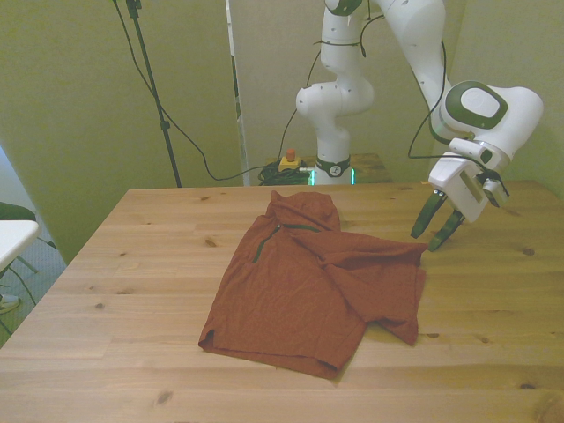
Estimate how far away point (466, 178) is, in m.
0.65
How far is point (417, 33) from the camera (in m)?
0.70
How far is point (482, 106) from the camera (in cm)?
63.5
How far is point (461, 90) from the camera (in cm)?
65.0
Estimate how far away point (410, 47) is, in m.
0.73
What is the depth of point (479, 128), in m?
0.65
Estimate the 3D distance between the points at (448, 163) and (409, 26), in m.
0.30
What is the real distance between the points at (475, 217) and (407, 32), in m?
0.41
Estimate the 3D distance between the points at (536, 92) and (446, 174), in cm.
23.5
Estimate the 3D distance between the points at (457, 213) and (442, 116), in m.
0.20
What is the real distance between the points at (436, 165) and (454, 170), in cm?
3.5
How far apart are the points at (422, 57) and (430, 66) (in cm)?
3.0
